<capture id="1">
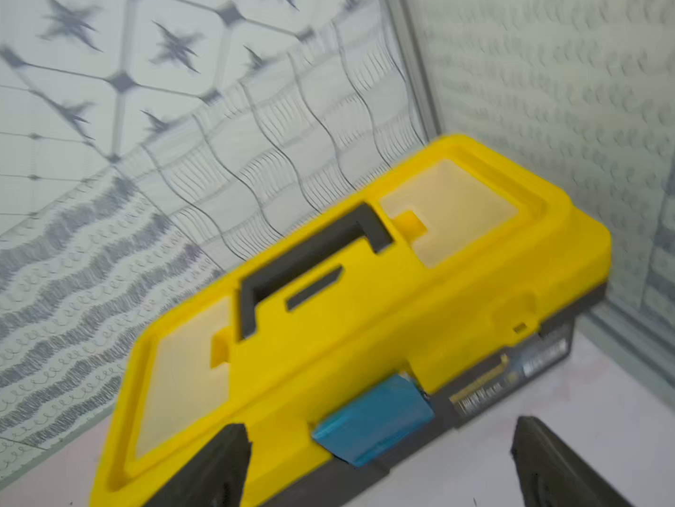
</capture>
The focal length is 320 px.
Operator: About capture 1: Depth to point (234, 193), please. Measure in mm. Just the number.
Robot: 486
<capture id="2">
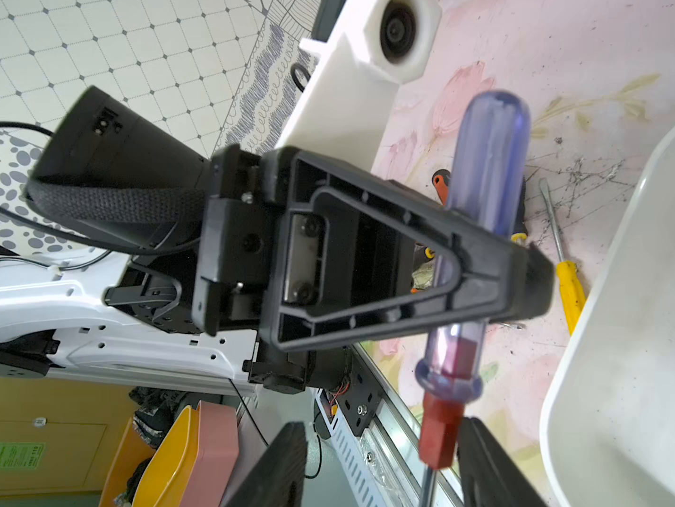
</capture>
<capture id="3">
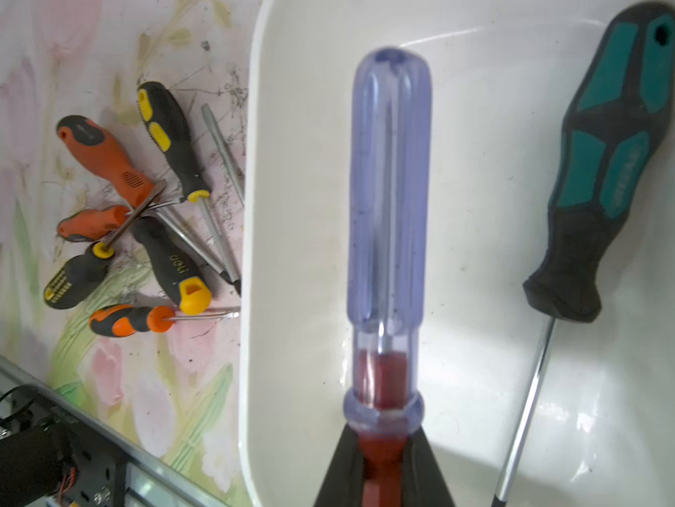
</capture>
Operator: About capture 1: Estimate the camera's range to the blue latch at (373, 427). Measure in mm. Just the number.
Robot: 198
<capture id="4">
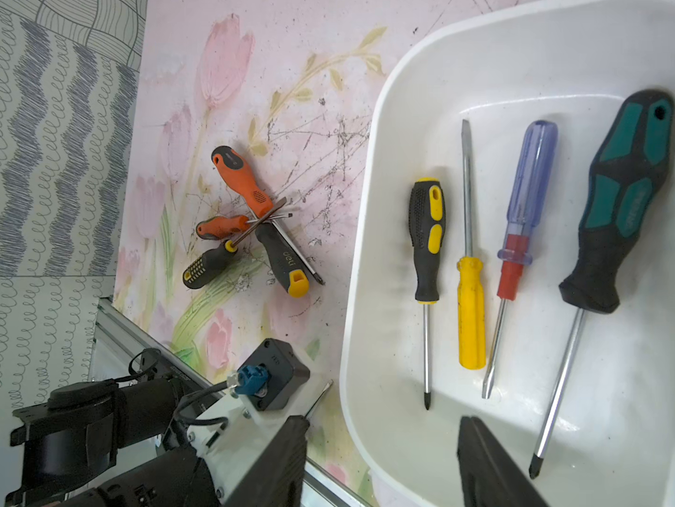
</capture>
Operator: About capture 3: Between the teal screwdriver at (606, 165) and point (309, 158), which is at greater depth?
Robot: point (309, 158)
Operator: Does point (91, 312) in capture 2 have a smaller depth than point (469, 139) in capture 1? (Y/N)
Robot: N
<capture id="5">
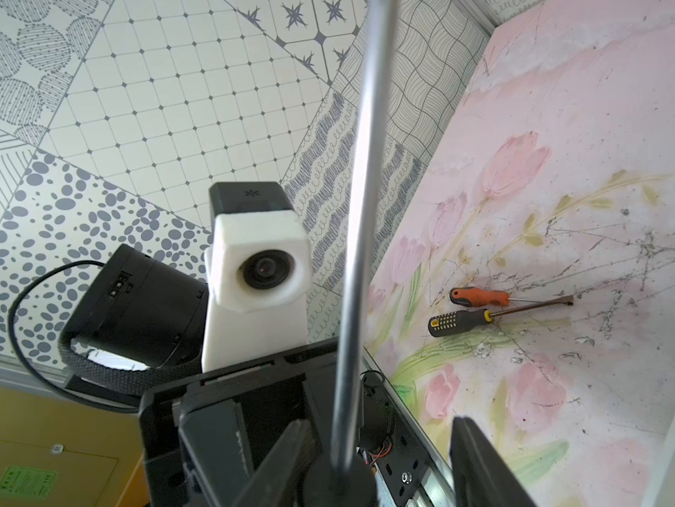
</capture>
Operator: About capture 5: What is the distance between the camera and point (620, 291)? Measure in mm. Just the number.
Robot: 266
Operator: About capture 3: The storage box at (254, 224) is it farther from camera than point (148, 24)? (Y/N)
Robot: N
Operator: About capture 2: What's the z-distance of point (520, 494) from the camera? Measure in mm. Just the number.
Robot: 61
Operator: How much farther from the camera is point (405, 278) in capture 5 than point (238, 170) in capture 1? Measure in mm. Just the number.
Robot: 121
